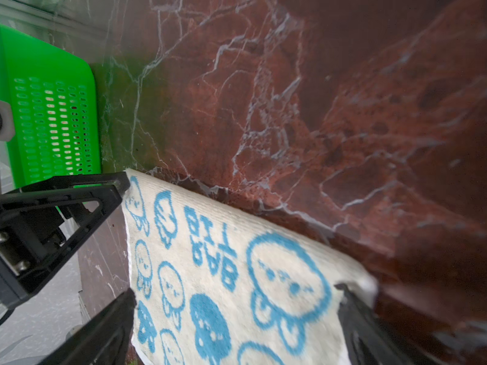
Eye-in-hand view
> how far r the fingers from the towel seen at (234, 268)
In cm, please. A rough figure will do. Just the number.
5
